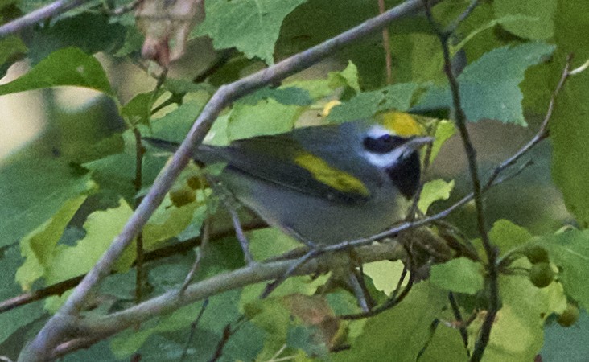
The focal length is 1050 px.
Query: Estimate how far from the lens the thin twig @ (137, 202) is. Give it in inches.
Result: 14.8 inches
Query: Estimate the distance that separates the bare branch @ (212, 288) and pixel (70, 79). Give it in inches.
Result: 3.3 inches
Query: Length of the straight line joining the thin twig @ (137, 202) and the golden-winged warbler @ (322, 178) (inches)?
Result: 4.1 inches
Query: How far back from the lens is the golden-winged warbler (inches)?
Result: 17.8 inches
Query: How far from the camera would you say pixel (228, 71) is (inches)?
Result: 17.1 inches
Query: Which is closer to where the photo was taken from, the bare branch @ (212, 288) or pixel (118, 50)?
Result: The bare branch @ (212, 288)
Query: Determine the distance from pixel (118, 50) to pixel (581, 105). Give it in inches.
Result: 6.8 inches
